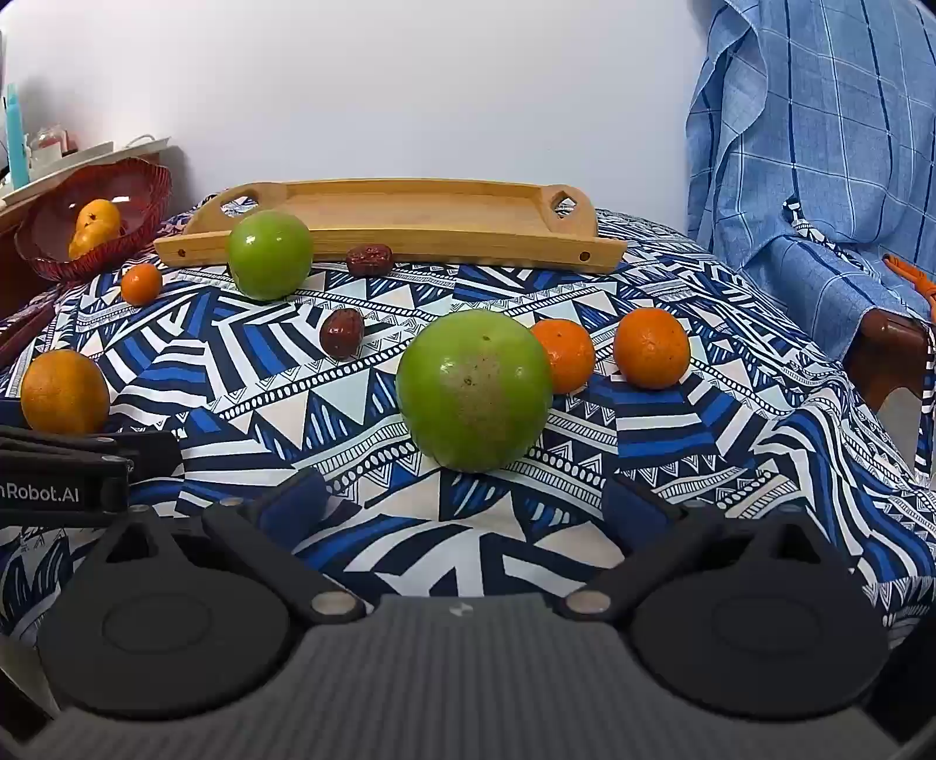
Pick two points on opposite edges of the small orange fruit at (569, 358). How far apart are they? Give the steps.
True size ≈ 3.2 cm
Edge pixels: (554, 318), (580, 387)
Size in the image = √((580 − 554)² + (387 − 318)²) = 74 px
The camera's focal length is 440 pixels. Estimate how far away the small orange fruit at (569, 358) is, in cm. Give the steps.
Depth = focal length × true size ÷ size in the image = 440 × 3.2 ÷ 74 = 19.0 cm
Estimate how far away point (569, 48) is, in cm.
52.7
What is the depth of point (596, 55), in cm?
52.8
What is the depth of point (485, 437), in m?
0.137
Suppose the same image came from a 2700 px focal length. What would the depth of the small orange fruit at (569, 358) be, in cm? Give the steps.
Depth = focal length × true size ÷ size in the image = 2700 × 3.2 ÷ 74 = 116.8 cm
